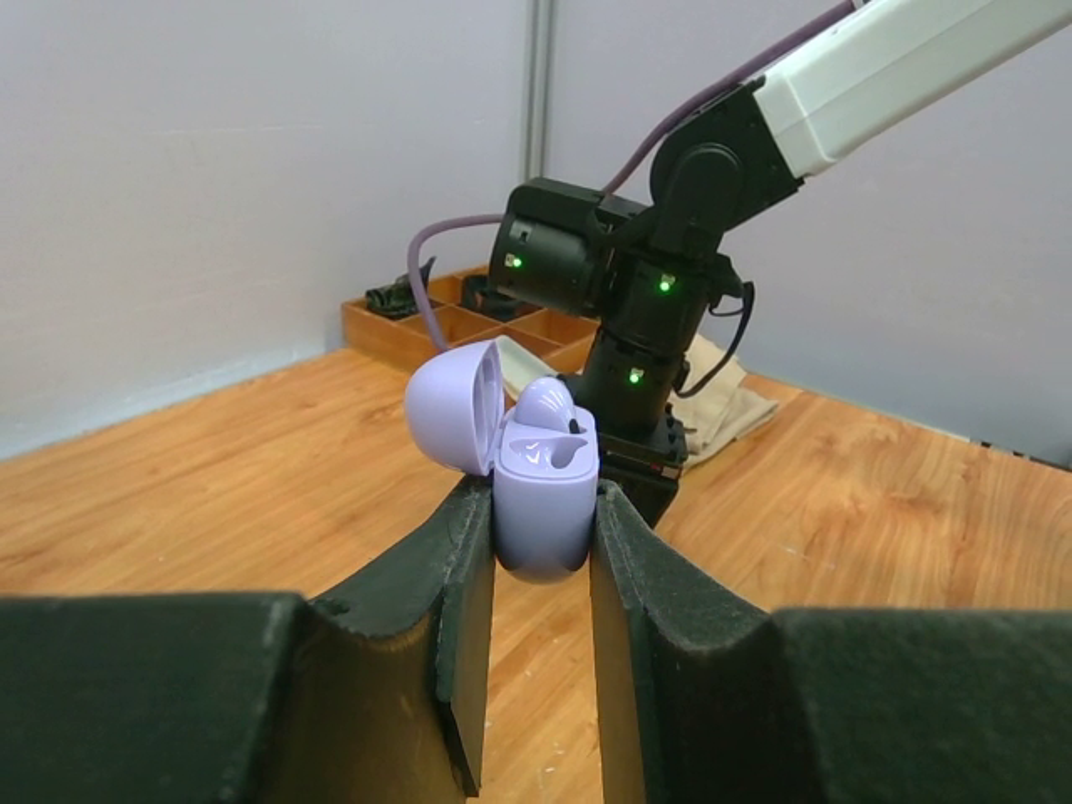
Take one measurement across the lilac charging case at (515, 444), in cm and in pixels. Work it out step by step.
Actual size ≈ 4.7 cm
Endpoints: (449, 352), (589, 548)
Apparent size = sqrt((589 - 449)^2 + (548 - 352)^2) = 241 px
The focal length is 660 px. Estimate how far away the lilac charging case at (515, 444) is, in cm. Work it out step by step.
Distance from the camera = focal length * actual size / apparent size = 660 * 4.7 / 241 = 12.9 cm
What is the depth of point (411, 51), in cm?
73.6
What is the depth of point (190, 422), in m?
0.591
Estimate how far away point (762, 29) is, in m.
0.725
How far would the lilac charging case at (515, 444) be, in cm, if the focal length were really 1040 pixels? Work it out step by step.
Distance from the camera = focal length * actual size / apparent size = 1040 * 4.7 / 241 = 20.3 cm
